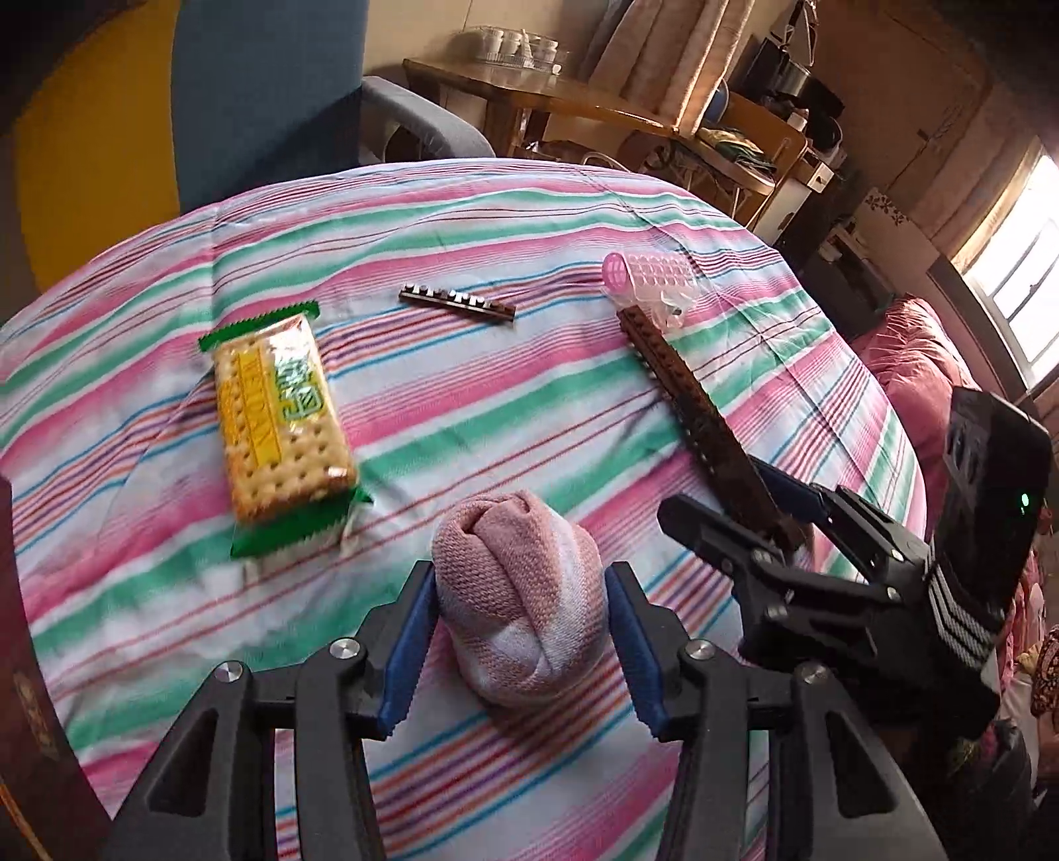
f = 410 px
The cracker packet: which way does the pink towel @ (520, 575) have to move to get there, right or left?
left
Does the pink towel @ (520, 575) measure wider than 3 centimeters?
yep
